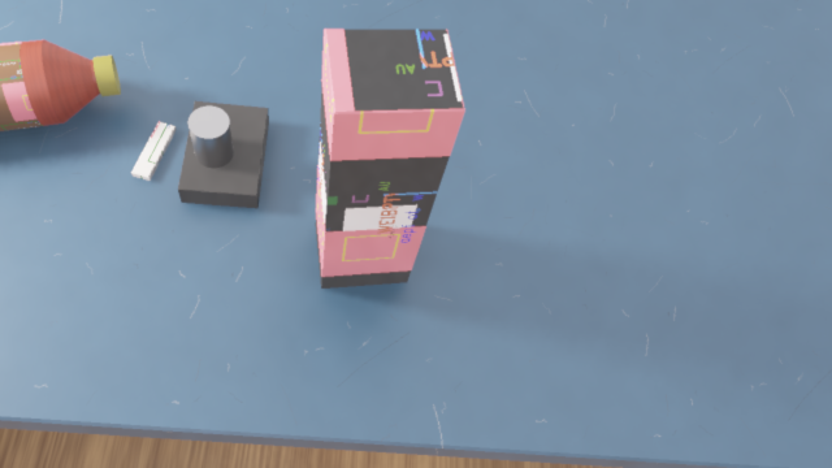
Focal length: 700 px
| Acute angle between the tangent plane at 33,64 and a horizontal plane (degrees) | 14 |
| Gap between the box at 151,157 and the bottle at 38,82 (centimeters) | 3.4 |
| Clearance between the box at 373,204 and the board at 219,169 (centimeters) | 4.6 |
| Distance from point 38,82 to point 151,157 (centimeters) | 9.2 |
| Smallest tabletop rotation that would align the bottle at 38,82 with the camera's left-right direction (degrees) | 16 |
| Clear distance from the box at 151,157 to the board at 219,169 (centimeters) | 1.4 |
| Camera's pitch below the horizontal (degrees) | 61 |
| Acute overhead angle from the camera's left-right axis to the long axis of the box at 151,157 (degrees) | 77 |
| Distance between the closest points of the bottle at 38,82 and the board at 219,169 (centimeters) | 5.5 |
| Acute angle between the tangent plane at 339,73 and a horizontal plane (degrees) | 0 |
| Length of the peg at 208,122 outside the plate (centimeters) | 3.8 |
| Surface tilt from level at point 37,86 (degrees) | 44 |
